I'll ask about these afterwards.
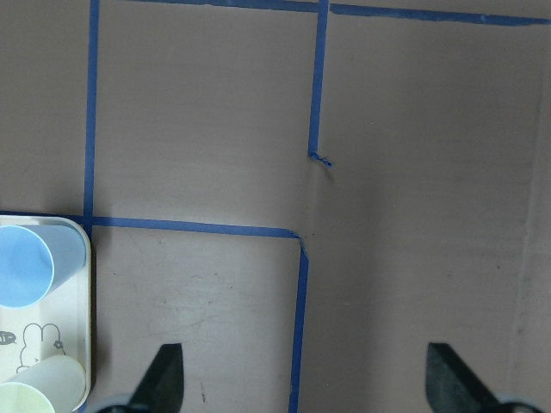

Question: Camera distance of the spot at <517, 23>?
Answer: 0.416 m

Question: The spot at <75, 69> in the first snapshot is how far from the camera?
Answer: 0.423 m

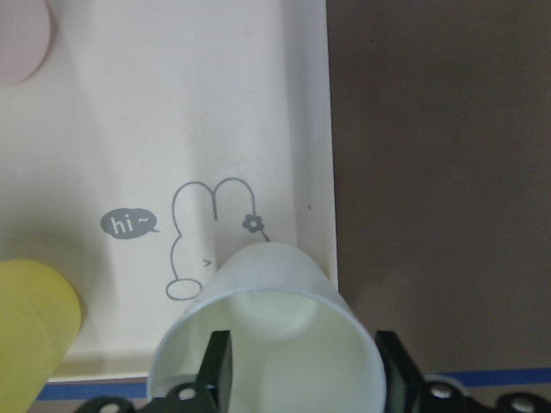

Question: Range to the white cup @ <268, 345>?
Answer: 0.195 m

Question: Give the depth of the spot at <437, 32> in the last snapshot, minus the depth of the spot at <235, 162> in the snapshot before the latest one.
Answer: -0.242 m

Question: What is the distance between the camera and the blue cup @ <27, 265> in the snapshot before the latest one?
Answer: 0.420 m

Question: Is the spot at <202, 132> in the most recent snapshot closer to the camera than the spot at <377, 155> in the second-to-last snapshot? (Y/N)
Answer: Y

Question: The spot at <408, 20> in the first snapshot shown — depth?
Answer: 0.417 m

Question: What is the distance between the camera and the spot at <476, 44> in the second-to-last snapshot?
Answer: 0.418 m

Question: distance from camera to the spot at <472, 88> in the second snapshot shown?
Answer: 0.194 m

